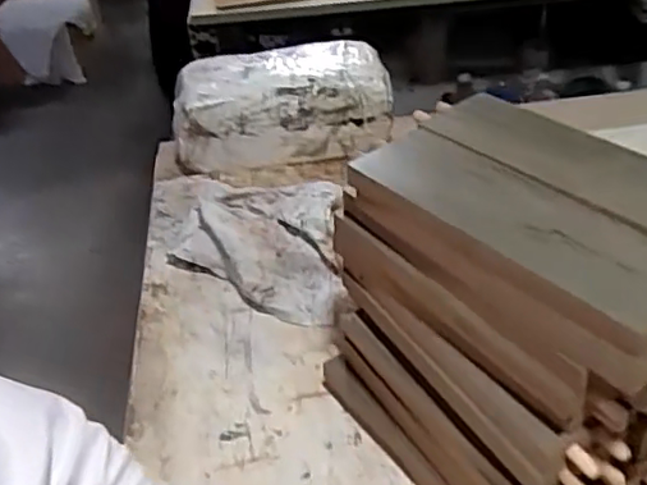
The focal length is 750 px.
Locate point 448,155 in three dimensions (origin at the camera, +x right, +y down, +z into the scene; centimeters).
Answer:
(7.8, -5.4, 47.2)

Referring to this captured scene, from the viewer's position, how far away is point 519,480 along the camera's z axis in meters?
0.41

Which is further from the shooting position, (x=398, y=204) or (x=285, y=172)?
(x=285, y=172)

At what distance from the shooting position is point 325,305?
671mm

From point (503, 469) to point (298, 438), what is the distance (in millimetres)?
195

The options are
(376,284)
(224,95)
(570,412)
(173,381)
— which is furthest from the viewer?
(224,95)

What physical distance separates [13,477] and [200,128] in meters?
0.65

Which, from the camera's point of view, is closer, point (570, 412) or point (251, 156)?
point (570, 412)

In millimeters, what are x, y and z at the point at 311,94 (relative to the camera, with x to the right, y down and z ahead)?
(-15, -176, 891)

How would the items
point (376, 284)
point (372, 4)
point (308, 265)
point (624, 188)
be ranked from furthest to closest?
point (372, 4)
point (308, 265)
point (376, 284)
point (624, 188)

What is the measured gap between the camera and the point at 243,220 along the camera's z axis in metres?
0.73

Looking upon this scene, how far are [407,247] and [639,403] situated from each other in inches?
6.06

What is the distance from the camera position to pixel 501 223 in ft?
1.35

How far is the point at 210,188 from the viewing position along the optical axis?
771 mm

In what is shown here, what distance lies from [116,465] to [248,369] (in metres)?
0.34

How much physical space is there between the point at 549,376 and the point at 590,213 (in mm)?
95

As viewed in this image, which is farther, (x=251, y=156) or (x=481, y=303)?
(x=251, y=156)

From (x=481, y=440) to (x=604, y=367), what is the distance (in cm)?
10.0

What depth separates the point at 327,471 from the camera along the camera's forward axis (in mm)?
546

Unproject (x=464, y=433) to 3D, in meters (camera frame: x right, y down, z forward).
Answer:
(0.084, 0.113, 0.444)

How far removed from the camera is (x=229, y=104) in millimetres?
869

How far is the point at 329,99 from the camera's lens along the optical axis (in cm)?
89.1

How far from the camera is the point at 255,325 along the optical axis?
68.8cm
